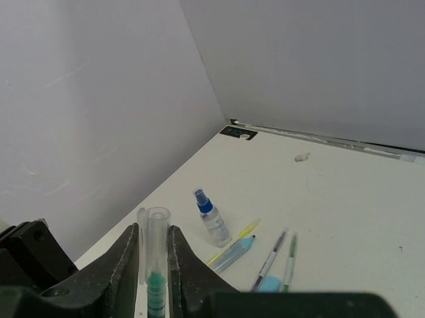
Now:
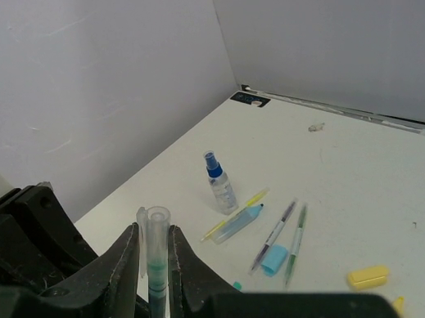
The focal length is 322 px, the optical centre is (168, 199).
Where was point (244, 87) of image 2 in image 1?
[233, 121]
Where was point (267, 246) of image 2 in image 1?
[260, 277]
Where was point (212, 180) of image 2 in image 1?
[203, 215]
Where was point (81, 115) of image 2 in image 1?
[77, 158]
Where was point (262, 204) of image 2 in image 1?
[254, 236]
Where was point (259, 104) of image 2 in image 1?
[248, 137]
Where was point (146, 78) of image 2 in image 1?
[138, 119]
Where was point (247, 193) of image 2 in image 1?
[239, 225]
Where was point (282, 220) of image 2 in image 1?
[274, 250]
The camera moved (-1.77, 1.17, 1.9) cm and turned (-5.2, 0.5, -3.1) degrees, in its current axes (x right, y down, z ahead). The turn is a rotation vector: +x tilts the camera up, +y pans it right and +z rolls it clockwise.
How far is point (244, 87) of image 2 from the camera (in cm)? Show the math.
Match in image 1: (233, 121)
Lens distortion: small
With the camera's turn undone = (233, 121) rotated by (5.2, -0.5, 3.1) degrees = (237, 93)
Parallax in x = 237 - 244 = -7 px, too small to triangulate
Depth by eye ≈ 85.0 cm
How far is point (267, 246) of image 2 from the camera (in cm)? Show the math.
Match in image 1: (260, 277)
Lens distortion: small
With the camera's turn undone = (260, 277) rotated by (5.2, -0.5, 3.1) degrees = (252, 251)
Parallax in x = 252 - 267 = -15 px
Pixels from centre = 252 - 168 = 84 px
Depth = (focal length · move right - pixels from centre · move ahead) / parallax = (322 · (-1.77) - 84 · 1.9) / (-15) = (-569.94 - 159.6) / (-15) = -729.54 / (-15) = 48.6 cm
